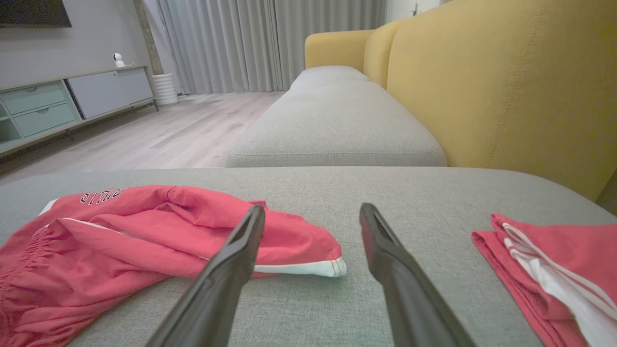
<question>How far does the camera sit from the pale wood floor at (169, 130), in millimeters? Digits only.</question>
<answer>1996</answer>
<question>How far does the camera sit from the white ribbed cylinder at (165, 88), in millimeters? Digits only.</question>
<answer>2848</answer>
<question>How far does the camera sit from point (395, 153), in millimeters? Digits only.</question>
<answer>537</answer>
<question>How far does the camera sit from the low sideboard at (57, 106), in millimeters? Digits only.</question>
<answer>1663</answer>
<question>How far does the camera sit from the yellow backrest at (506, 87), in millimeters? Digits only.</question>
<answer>429</answer>
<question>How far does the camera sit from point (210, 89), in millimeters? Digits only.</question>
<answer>3547</answer>
